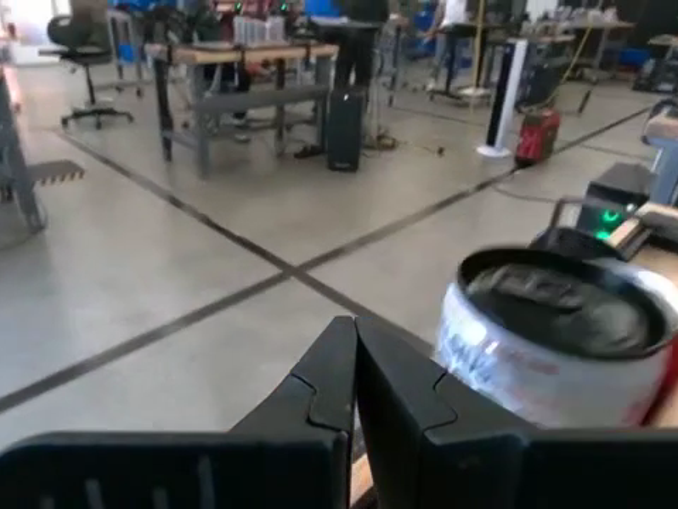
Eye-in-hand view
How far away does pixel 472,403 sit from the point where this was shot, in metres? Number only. 0.07
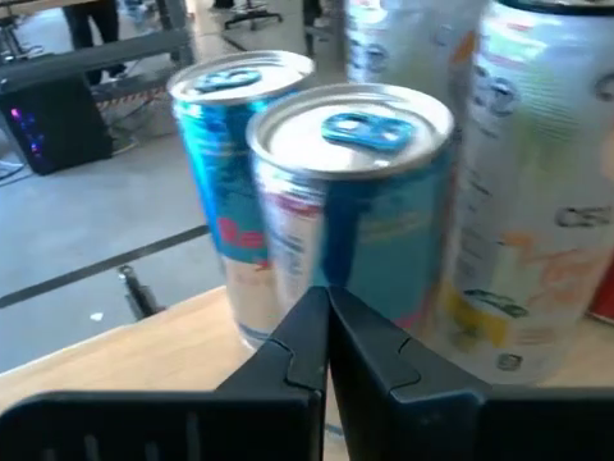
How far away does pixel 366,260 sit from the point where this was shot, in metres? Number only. 0.11
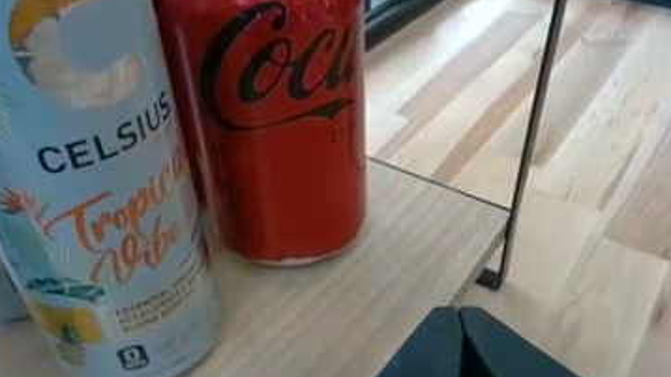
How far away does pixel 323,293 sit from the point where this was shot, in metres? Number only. 0.24
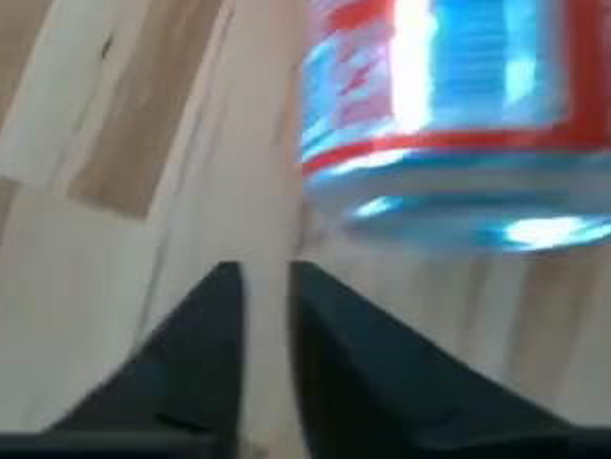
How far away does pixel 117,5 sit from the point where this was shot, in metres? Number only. 0.17
